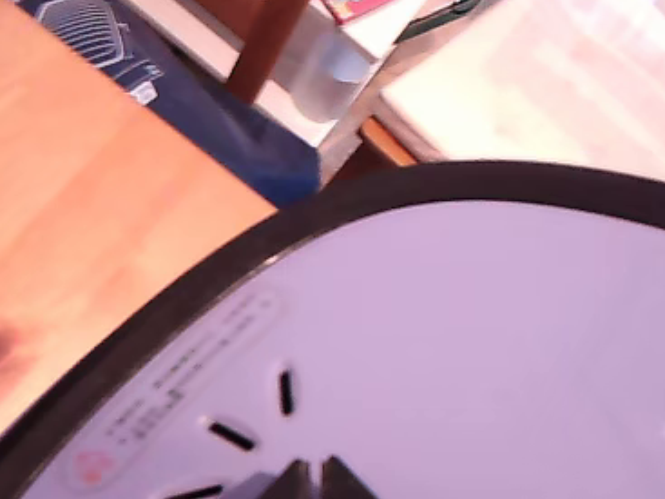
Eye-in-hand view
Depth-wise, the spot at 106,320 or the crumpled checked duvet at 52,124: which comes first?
can't see any crumpled checked duvet
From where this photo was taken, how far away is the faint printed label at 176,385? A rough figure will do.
approx. 179 millimetres
